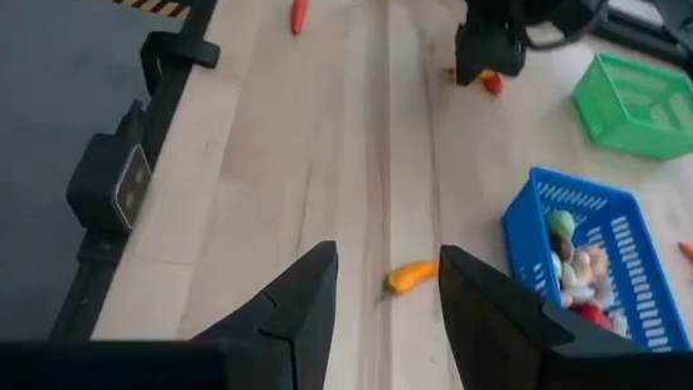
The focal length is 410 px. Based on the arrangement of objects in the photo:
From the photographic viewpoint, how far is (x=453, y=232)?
0.35 metres

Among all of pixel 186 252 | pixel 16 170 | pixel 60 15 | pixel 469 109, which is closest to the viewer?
pixel 186 252

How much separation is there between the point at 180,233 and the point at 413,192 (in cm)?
19.1

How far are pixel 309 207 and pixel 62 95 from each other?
4.112ft

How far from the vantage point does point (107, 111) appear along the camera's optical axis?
1.23 m

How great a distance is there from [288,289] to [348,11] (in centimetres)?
44.2

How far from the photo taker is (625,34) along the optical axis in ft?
2.02

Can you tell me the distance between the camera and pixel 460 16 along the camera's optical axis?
52.2 centimetres

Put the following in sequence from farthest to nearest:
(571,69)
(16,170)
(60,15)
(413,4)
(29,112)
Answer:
(60,15) > (29,112) > (16,170) > (571,69) > (413,4)

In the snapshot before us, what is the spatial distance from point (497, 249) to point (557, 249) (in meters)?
0.05

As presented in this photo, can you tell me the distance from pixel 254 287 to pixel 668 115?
0.56 meters

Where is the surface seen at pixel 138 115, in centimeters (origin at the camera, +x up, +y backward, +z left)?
(5.4, -27.4, 14.0)

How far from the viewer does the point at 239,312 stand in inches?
2.65

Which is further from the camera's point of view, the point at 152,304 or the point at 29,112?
the point at 29,112

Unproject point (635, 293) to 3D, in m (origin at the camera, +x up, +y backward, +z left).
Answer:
(-0.081, -0.329, -0.239)

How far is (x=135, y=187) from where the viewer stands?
0.25 metres

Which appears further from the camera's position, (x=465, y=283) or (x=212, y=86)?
(x=212, y=86)

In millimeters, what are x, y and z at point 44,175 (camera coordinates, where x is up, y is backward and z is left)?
(54, -1090, 810)

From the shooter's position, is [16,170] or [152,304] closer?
[152,304]

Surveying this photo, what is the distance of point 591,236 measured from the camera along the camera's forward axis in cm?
37.9

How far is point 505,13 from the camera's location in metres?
0.35

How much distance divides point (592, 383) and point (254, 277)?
248 millimetres

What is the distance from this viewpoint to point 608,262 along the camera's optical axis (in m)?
0.36
